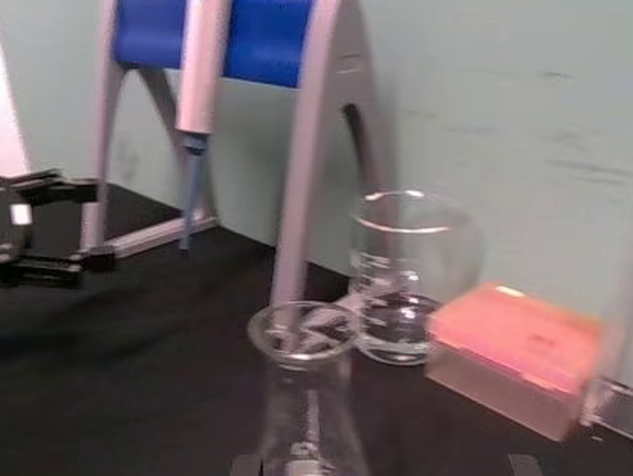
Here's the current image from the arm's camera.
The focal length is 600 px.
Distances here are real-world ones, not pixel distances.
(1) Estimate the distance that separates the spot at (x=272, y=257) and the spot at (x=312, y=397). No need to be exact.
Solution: 43 cm
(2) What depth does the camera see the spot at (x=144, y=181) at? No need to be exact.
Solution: 86 cm
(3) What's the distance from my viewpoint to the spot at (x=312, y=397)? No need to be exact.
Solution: 24 cm
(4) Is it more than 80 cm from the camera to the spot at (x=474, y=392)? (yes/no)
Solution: No
